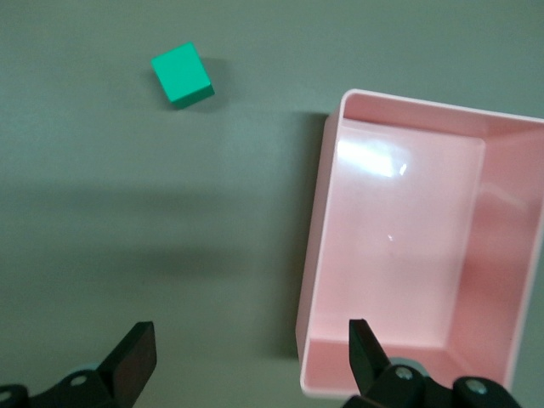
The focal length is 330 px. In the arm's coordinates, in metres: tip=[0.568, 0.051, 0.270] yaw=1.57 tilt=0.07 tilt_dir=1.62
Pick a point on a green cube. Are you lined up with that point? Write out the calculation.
Green cube: at (180, 76)
Going straight down, the gripper lands at: (249, 229)
Offset right in the image ≈ -0.070 m
Offset up in the image ≈ 0.177 m
Image right, in the arm's axes = (cos(yaw), sin(yaw)) = (cos(1.57), sin(1.57)) = (0.001, 1.000)
Image up, in the arm's axes = (-sin(yaw), cos(yaw)) = (-1.000, 0.001)
Move = offset right · image right + offset up · image up = -0.070 · (0.001, 1.000) + 0.177 · (-1.000, 0.001) = (-0.177, -0.070) m
New position = tip + move = (0.568, 0.051) + (-0.177, -0.070) = (0.391, -0.019) m
Distance to move = √((-0.177)² + (-0.070)²) = 0.190 m
Lined up (within 0.02 m)? 0.190 ≥ 0.02, so no
